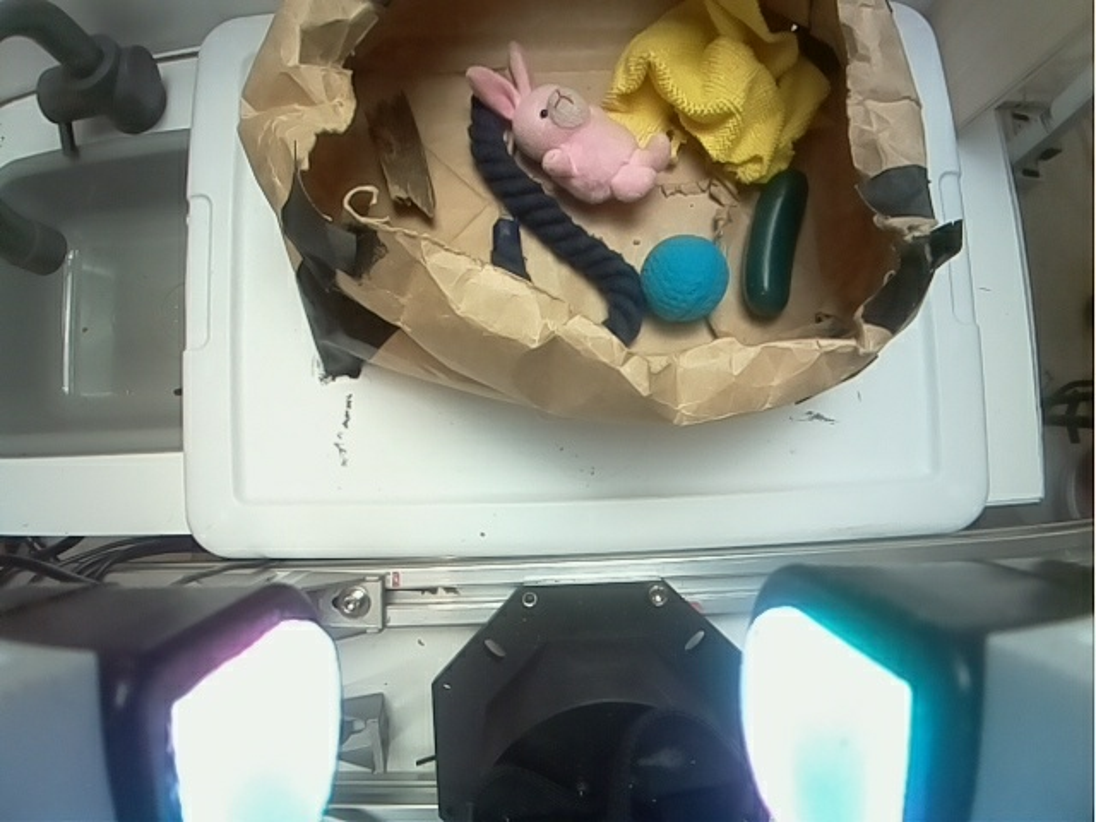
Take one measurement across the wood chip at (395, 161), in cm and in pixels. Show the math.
Physical size ~ 2.3 cm
Edge pixels: (380, 166), (423, 154)
Size in the image = sqrt((423 - 380)**2 + (166 - 154)**2) = 45 px
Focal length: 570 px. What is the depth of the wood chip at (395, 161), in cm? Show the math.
Depth = focal length * physical size / size in the image = 570 * 2.3 / 45 = 29.1 cm
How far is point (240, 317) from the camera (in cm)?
28.8
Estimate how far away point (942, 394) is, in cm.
28.0
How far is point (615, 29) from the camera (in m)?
0.283
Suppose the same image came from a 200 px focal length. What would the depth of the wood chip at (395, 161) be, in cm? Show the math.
Depth = focal length * physical size / size in the image = 200 * 2.3 / 45 = 10.2 cm
